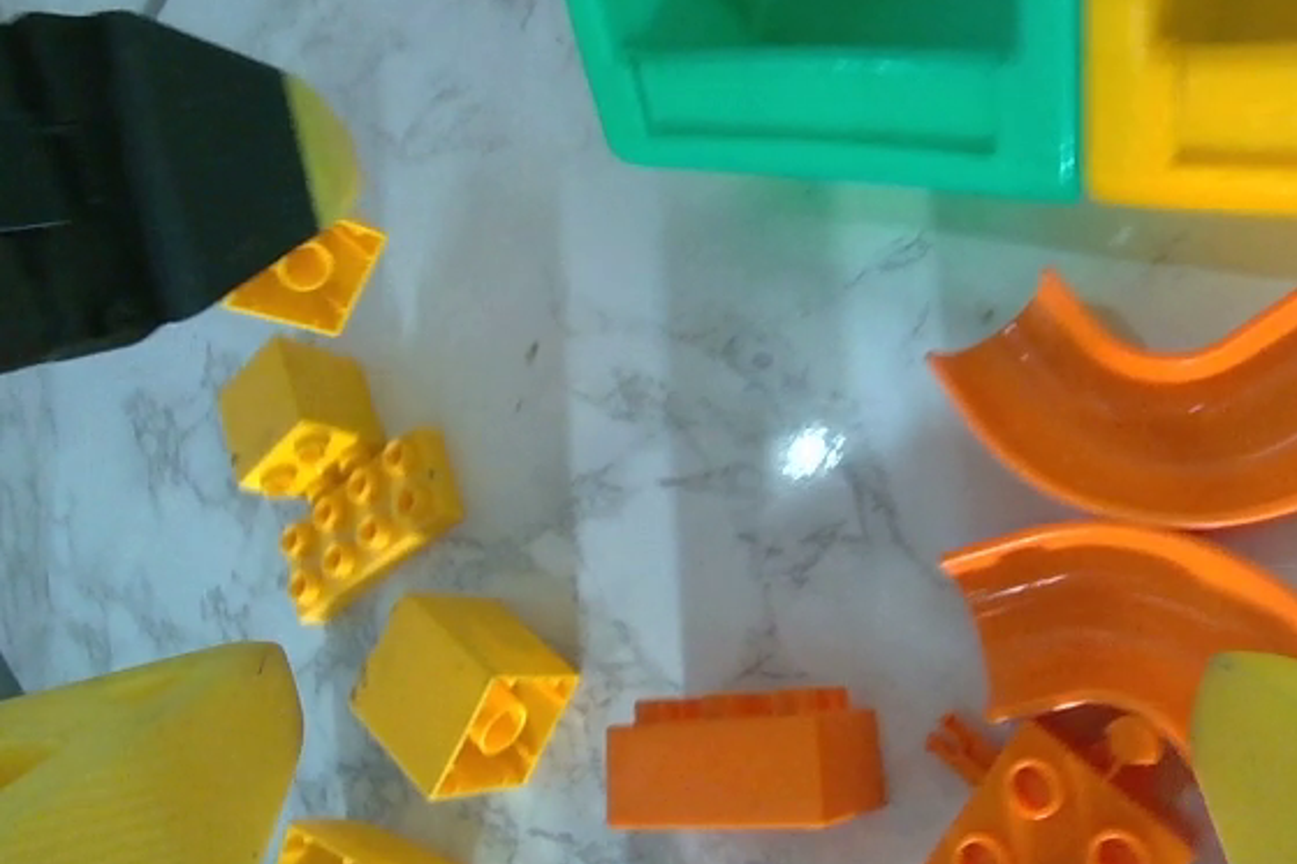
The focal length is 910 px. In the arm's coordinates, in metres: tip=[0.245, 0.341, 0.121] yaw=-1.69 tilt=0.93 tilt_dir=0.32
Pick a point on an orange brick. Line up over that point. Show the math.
Orange brick: pixel (749, 760)
Going straight down, the gripper lands at: (990, 704)
Error right in the picture ≈ -0.042 m
Error up in the picture ≈ -0.010 m
Picture right, in the arm's axes = (cos(yaw), sin(yaw)) = (cos(-1.69), sin(-1.69)) = (-0.119, -0.993)
Picture up, in the arm's axes = (-sin(yaw), cos(yaw)) = (0.993, -0.119)
Move = error right × picture right + error up × picture up = -0.042 × (-0.119, -0.993) + (-0.010) × (0.993, -0.119) = (-0.005, 0.043) m
Goal = tip + move = (0.245, 0.341) + (-0.005, 0.043) = (0.240, 0.384) m
Length of the move = √((-0.005)² + 0.043²) = 0.043 m
Lined up to begin with (within 0.02 m)? 0.043 ≥ 0.02, so no
